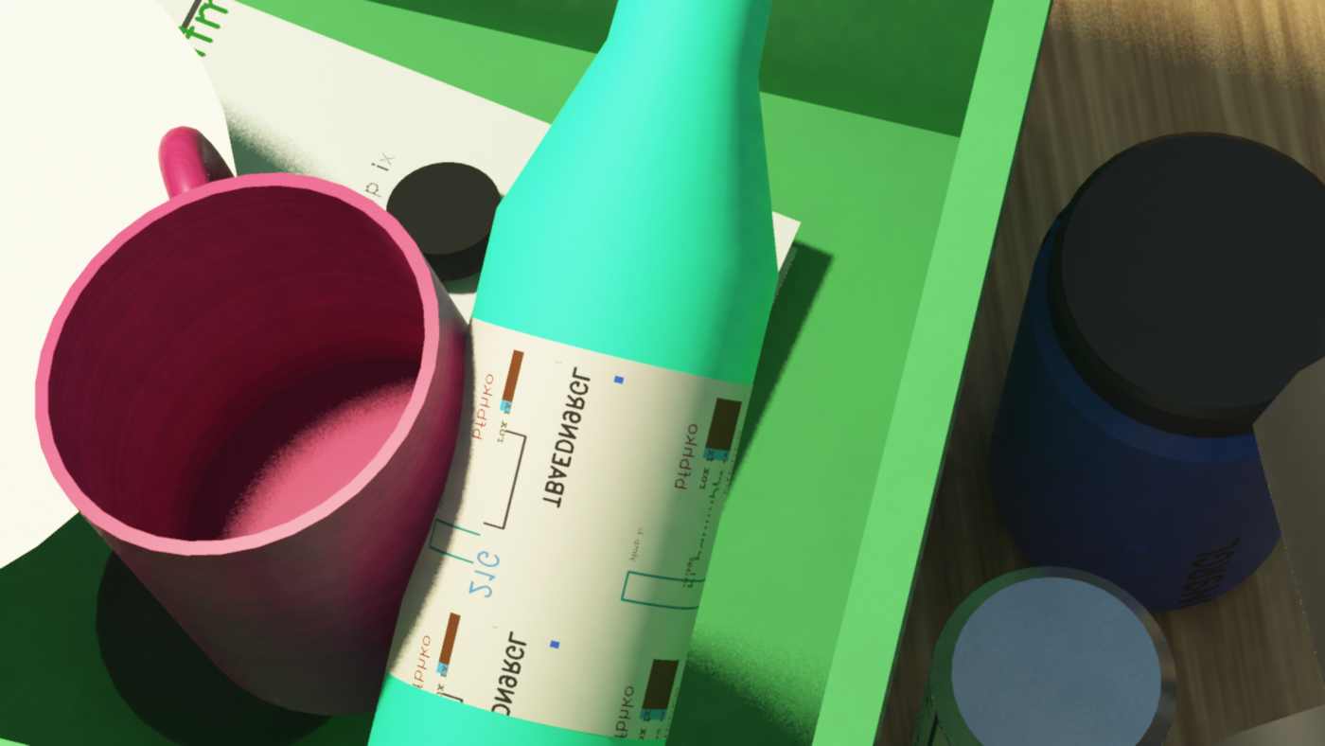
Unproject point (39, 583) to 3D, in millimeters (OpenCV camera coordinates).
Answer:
(-154, 52, 1045)

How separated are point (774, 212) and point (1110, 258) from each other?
0.465 ft

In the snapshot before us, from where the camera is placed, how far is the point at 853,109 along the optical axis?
1098 mm

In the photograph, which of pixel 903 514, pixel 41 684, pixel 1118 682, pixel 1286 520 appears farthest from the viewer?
pixel 41 684

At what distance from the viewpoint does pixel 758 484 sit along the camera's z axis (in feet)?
3.475

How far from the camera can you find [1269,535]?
1.024 m

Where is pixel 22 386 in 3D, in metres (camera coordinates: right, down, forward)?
(-0.144, 0.003, 0.946)

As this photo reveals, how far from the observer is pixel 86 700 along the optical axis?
103.3cm

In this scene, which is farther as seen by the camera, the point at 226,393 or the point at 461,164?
the point at 461,164

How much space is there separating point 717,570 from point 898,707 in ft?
0.185

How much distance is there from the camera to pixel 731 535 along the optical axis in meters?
1.054

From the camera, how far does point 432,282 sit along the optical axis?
33.64 inches

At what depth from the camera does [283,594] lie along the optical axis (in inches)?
33.65

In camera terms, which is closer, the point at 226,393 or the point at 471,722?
the point at 471,722

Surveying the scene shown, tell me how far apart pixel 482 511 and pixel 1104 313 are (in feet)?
0.557

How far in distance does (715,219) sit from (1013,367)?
17.3 centimetres

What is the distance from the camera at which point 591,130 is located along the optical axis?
85.3 cm
